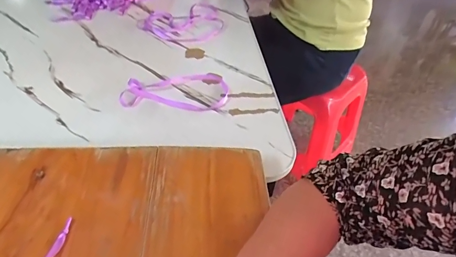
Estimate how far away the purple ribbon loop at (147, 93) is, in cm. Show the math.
Endpoints: (119, 98), (229, 90)
True size ≈ 20.0 cm
Apparent size = √((229 − 119)² + (98 − 90)²) = 110 px
Focal length ≈ 330 px
Depth = focal length × true size ÷ apparent size = 330 × 20.0 ÷ 110 = 60.0 cm
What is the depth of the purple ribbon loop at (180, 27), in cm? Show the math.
Endpoints: (137, 26), (217, 11)
True size ≈ 20.4 cm
Apparent size = √((217 − 137)² + (26 − 11)²) = 81 px
Depth = focal length × true size ÷ apparent size = 330 × 20.4 ÷ 81 = 83.1 cm
